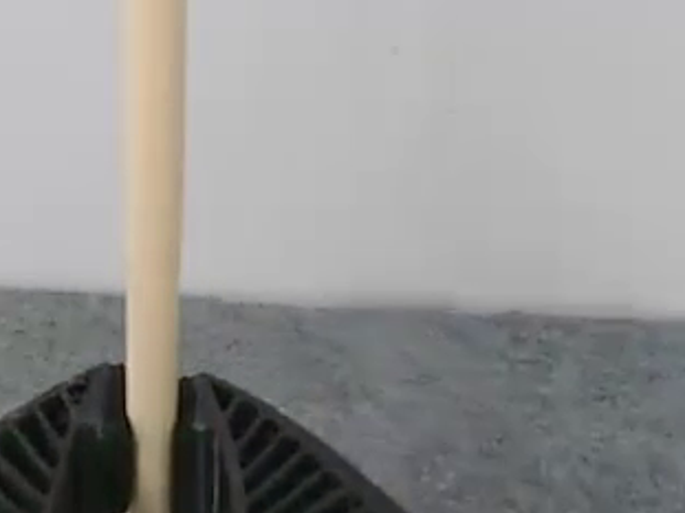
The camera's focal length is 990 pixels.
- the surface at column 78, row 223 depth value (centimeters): 42
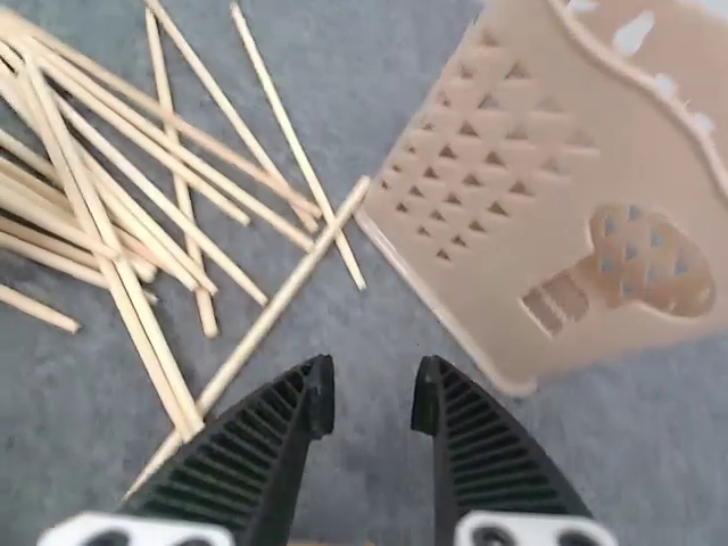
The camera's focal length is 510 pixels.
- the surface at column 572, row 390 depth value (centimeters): 29
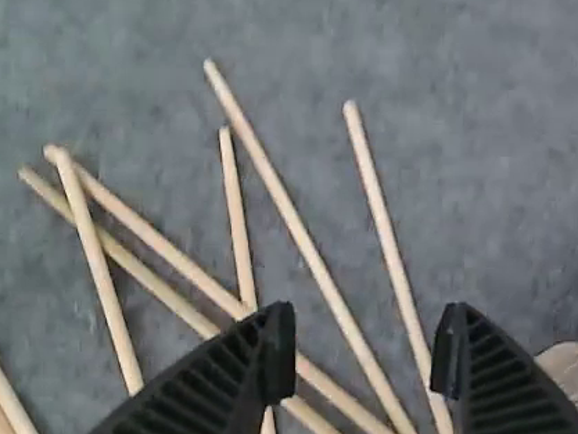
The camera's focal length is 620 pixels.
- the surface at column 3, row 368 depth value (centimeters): 24
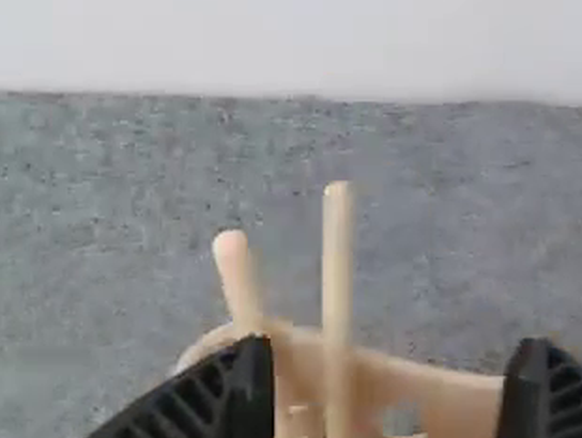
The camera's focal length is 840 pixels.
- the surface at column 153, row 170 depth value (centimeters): 38
